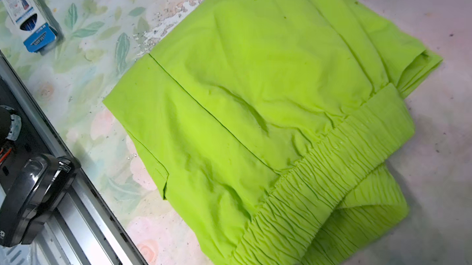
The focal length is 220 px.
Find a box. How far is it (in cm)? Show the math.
Pixel: (25, 9)
Edge pixels: (10, 17), (38, 1)
Size in pixels = √((38 − 10)² + (17 − 1)²) = 32 px
True size ≈ 5.2 cm
Depth = focal length × true size ÷ size in pixels = 220 × 5.2 ÷ 32 = 35.8 cm
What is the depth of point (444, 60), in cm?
23.3
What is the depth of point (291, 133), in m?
0.207
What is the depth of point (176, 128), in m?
0.232
